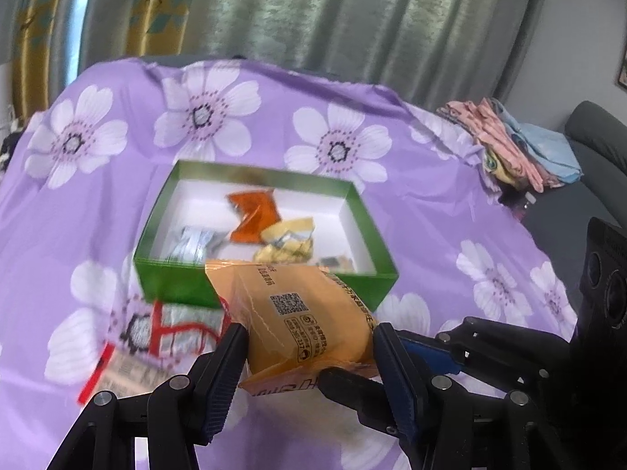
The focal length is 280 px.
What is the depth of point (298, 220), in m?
0.340
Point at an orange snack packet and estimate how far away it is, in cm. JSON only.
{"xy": [301, 314], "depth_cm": 11.6}
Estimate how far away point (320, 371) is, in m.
0.108
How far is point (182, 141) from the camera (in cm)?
48.2
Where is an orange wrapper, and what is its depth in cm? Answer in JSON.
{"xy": [253, 217], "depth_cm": 34.6}
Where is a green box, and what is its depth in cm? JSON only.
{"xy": [170, 280], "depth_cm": 23.9}
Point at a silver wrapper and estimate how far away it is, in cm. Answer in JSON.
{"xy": [192, 244], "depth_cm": 28.1}
